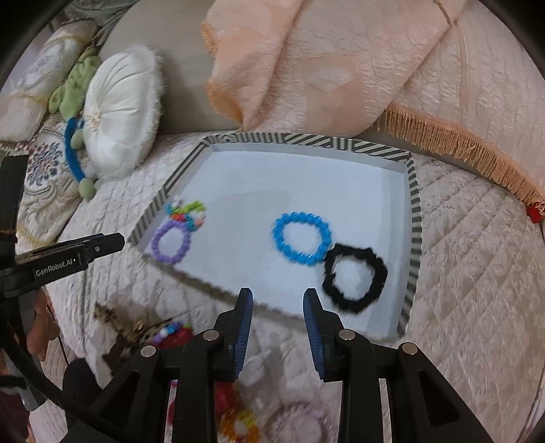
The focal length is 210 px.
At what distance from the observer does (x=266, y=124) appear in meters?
0.343

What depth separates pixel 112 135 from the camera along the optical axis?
0.336m

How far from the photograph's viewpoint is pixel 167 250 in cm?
25.4

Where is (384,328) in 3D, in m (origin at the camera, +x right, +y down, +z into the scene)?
(0.097, 0.076, 0.156)

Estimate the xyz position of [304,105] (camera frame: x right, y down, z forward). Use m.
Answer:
(0.047, -0.217, 0.283)

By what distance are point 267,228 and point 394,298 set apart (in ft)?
0.504

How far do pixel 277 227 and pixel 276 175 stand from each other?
0.304ft

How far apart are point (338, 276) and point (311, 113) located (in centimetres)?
25.2

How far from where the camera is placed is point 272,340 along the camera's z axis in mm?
178

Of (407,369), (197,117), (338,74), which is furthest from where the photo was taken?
(197,117)

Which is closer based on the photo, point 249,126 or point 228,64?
point 228,64

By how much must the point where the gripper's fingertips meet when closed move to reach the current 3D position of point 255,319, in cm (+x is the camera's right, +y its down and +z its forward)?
(-1.9, 3.8, 6.3)

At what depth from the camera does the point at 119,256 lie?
28.0cm

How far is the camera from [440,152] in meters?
0.221

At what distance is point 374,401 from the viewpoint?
4.3cm

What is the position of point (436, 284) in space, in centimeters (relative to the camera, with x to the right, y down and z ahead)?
(16.5, 4.3, 16.5)

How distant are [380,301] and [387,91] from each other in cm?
25.5

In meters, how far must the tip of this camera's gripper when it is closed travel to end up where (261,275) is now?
0.083

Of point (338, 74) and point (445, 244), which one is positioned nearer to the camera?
point (445, 244)

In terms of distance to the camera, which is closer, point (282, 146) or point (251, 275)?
point (251, 275)

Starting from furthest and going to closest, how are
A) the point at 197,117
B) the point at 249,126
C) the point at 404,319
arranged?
the point at 197,117 > the point at 249,126 > the point at 404,319

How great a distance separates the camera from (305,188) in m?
0.257

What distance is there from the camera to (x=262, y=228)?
24.0cm

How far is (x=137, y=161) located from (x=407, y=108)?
1.797 feet

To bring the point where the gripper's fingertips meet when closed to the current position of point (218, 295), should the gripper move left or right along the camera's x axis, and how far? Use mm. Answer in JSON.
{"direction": "left", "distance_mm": 60}

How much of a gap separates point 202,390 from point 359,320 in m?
0.154

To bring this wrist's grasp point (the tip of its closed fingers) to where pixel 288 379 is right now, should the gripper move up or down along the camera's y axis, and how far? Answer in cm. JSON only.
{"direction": "down", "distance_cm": 8.4}
